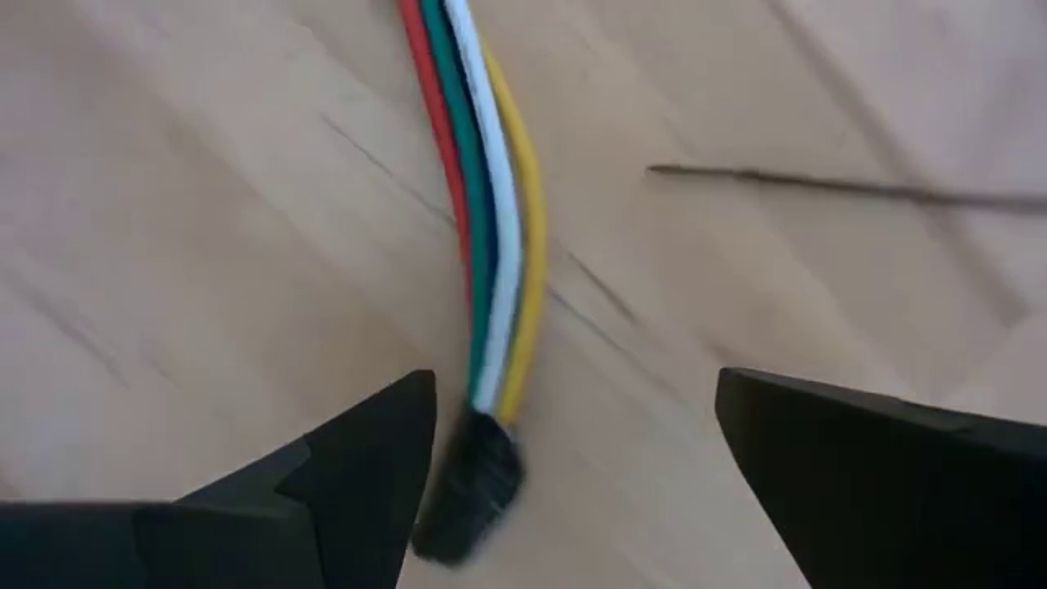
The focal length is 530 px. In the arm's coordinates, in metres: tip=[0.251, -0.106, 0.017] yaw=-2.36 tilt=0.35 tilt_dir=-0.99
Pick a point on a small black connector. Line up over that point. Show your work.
Small black connector: at (481, 473)
Going straight down, the gripper lands at: (558, 367)
Offset right in the image ≈ -0.020 m
Offset up in the image ≈ -0.026 m
Image right, in the arm's axes = (cos(yaw), sin(yaw)) = (cos(-2.36), sin(-2.36)) = (-0.710, -0.704)
Image up, in the arm's axes = (-sin(yaw), cos(yaw)) = (0.704, -0.710)
Move = offset right · image right + offset up · image up = -0.020 · (-0.710, -0.704) + (-0.026) · (0.704, -0.710) = (-0.004, 0.033) m
New position = tip + move = (0.251, -0.106) + (-0.004, 0.033) = (0.247, -0.073) m
Length of the move = √((-0.004)² + 0.033²) = 0.033 m
Already lined up (within 0.02 m)? 0.033 ≥ 0.02, so no
